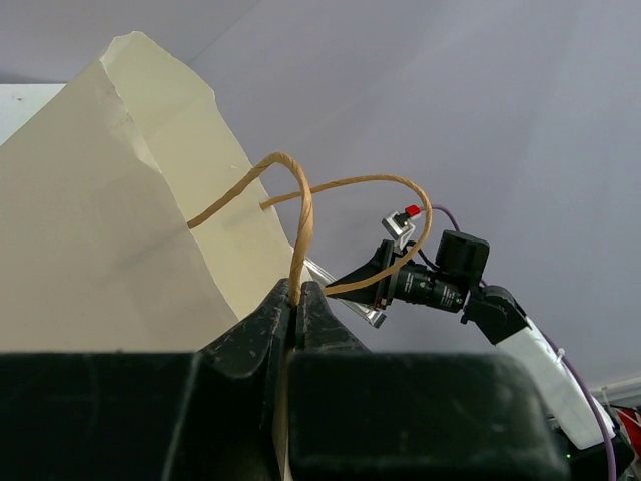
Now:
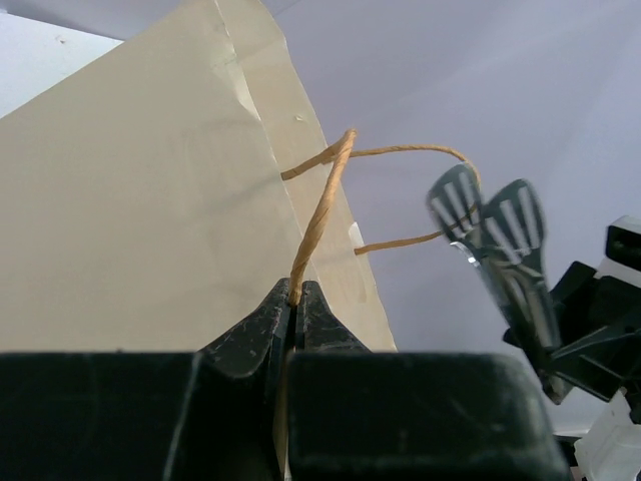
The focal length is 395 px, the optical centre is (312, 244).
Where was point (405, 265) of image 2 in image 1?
hidden
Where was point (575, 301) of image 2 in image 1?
moved
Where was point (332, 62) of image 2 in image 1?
[294, 68]
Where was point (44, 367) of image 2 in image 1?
on the gripper
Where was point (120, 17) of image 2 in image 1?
[76, 63]
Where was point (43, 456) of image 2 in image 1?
on the gripper
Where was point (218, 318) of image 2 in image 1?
hidden
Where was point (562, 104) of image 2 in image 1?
[527, 77]
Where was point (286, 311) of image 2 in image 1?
on the gripper
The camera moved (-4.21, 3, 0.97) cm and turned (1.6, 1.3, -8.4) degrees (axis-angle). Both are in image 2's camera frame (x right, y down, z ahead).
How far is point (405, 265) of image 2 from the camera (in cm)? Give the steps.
Same point in image 1: hidden, so can't triangulate
Estimated depth ≈ 84.3 cm
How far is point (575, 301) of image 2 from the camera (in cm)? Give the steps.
Same point in image 1: it moved, so can't triangulate
Estimated depth ≈ 35.8 cm
